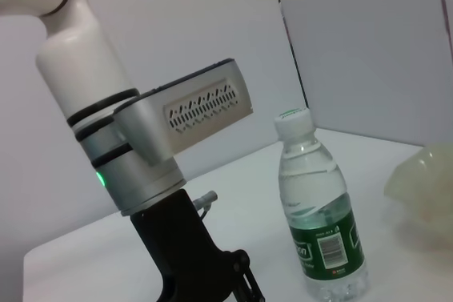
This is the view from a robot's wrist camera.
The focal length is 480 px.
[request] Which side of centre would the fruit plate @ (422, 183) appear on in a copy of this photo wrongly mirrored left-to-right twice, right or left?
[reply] right
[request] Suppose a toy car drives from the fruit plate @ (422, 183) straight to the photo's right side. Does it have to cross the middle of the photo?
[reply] no
